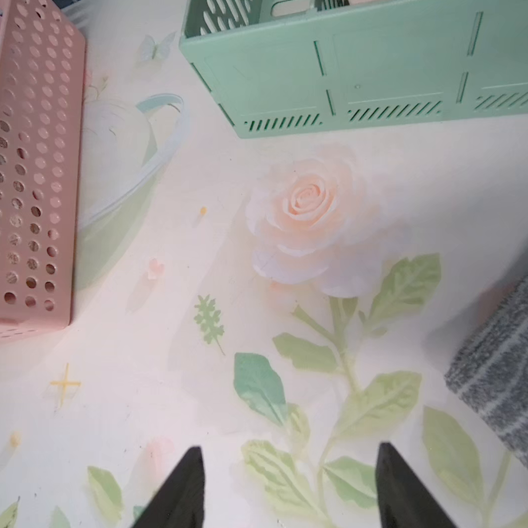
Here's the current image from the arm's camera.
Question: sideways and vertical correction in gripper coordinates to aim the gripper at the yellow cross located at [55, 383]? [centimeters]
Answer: Shift 19.1 centimeters left and 12.4 centimeters down.

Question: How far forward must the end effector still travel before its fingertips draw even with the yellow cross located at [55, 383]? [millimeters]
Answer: Something like 148 millimeters.

